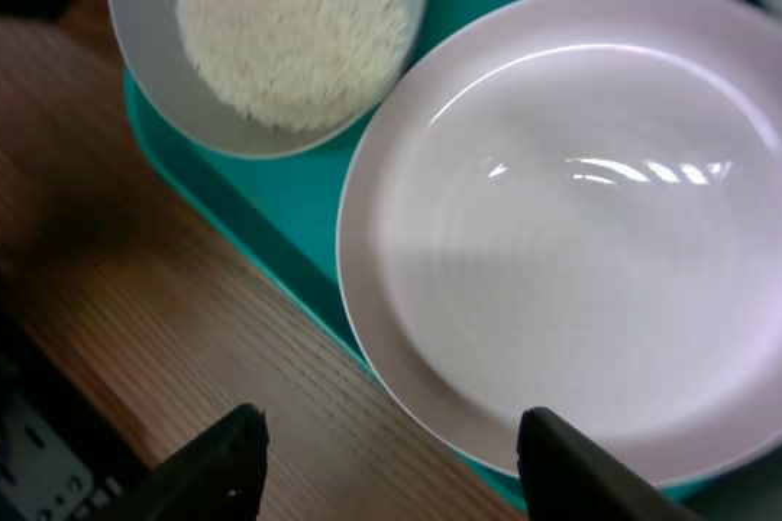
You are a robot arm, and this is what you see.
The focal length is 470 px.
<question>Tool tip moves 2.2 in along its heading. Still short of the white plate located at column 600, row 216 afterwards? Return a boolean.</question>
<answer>true</answer>
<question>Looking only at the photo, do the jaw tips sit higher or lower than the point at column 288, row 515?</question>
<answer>higher</answer>
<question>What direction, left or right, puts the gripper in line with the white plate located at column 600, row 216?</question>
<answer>right</answer>
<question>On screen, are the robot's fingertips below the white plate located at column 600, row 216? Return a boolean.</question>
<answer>true</answer>
